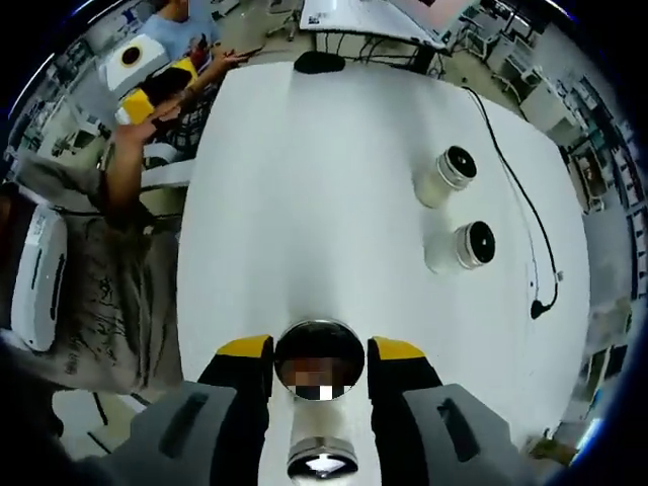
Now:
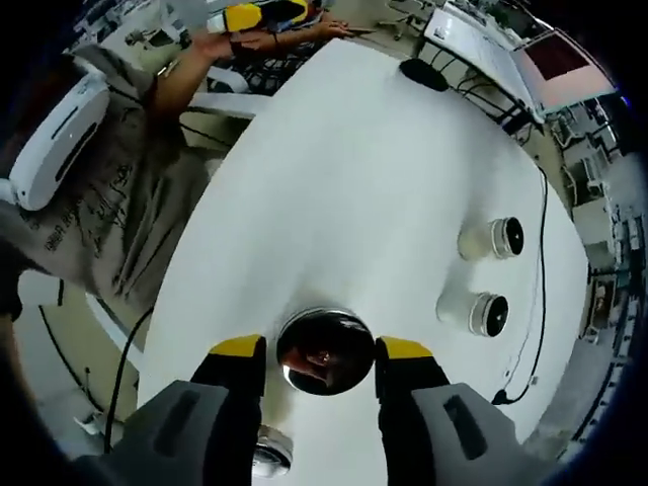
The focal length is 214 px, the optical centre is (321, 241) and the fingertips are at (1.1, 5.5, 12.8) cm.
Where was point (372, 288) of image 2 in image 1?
[352, 273]
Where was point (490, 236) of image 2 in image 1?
[441, 175]
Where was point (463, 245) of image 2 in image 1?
[423, 195]
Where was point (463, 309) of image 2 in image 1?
[448, 252]
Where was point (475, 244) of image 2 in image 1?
[434, 188]
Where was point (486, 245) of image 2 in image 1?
[442, 184]
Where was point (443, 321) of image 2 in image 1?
[437, 271]
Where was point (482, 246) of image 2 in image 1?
[441, 186]
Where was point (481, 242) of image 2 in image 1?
[439, 183]
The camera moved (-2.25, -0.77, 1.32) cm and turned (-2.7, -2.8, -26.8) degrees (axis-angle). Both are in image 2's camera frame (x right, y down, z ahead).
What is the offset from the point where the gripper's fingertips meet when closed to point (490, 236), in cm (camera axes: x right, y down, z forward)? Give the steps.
In image 1: (441, 175)
Lens distortion: too large to triangulate
Depth ≈ 18.5 cm
Right of the camera ≈ 19.0 cm
Down from the camera ≈ -0.6 cm
Offset = (right, down, depth) - fingertips = (19.0, -0.6, 18.5) - (1.1, 5.5, 12.8) = (17.9, -6.1, 5.7) cm
Between the fingers? no
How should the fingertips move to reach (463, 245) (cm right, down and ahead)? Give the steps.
In image 1: (423, 195)
Lens distortion: too large to triangulate
Depth ≈ 23.6 cm
Right of the camera ≈ 18.6 cm
Down from the camera ≈ 0.5 cm
Offset = (right, down, depth) - fingertips = (18.6, 0.5, 23.6) - (1.1, 5.5, 12.8) = (17.5, -5.0, 10.8) cm
Between the fingers? no
